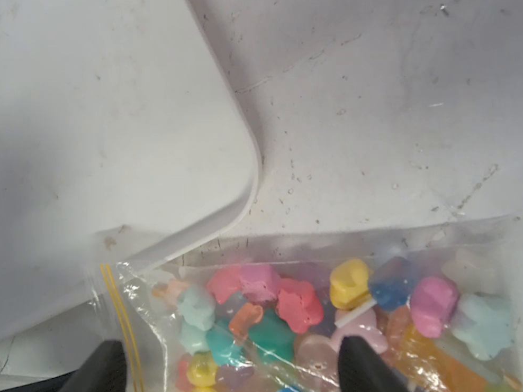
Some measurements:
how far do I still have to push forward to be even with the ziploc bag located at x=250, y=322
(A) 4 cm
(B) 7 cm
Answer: B
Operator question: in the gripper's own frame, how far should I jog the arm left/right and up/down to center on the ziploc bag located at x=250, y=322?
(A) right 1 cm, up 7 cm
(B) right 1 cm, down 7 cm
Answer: B
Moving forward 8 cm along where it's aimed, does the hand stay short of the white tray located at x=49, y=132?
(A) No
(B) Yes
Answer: B
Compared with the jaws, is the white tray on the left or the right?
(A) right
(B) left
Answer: B
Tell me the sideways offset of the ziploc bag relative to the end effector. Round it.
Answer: right 1 cm
